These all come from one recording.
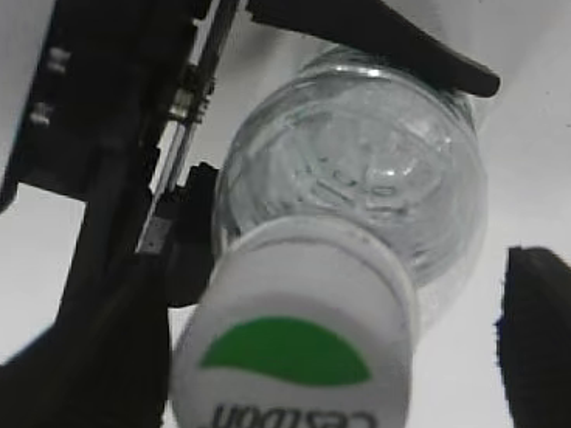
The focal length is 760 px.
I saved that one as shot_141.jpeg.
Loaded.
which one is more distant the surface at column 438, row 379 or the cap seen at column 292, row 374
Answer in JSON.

{"estimate": "surface at column 438, row 379"}

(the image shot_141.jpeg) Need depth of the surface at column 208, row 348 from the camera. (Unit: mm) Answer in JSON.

{"estimate_mm": 97}

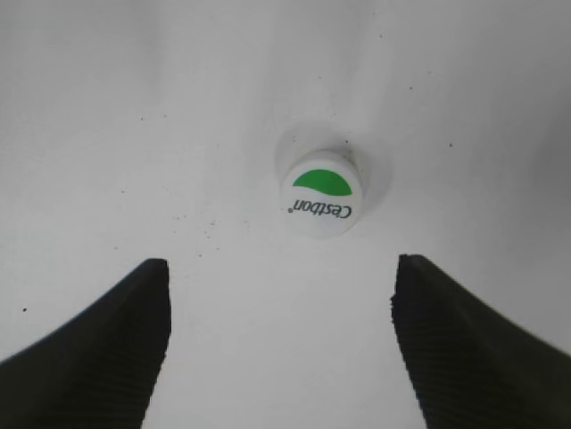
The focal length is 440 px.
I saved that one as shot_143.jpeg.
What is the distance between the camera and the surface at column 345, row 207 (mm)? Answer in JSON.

{"estimate_mm": 159}

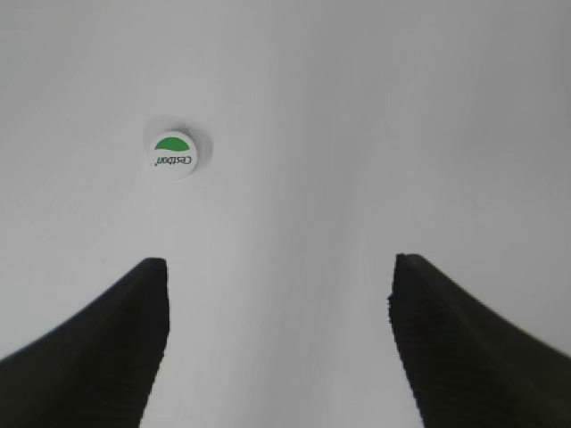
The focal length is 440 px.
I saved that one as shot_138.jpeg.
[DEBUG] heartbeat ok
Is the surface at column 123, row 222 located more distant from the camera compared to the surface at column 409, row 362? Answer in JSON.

{"estimate": true}

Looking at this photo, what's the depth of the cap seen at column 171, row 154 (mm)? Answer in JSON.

{"estimate_mm": 280}

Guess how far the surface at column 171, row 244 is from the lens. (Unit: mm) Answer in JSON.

{"estimate_mm": 296}

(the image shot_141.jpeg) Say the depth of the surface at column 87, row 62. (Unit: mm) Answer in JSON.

{"estimate_mm": 163}

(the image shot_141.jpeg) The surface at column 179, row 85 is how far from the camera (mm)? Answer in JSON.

{"estimate_mm": 173}

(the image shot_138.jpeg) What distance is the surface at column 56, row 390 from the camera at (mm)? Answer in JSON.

{"estimate_mm": 65}

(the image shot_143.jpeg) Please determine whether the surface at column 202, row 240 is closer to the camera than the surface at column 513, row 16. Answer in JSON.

{"estimate": false}

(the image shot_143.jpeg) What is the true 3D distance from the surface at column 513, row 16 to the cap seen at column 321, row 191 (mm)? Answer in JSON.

{"estimate_mm": 84}

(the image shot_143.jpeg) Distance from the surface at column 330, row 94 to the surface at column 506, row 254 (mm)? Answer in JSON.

{"estimate_mm": 89}

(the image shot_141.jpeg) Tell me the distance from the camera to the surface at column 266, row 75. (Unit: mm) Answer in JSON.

{"estimate_mm": 270}

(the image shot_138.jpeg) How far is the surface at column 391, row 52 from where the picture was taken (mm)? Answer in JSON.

{"estimate_mm": 297}

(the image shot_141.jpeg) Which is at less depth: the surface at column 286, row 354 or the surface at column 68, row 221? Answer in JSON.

{"estimate": "surface at column 286, row 354"}

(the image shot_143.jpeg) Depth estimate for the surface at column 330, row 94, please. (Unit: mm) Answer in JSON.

{"estimate_mm": 157}

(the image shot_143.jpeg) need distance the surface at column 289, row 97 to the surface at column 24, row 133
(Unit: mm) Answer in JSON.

{"estimate_mm": 109}

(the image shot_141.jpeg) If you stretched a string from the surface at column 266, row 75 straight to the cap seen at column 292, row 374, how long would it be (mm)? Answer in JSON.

{"estimate_mm": 188}

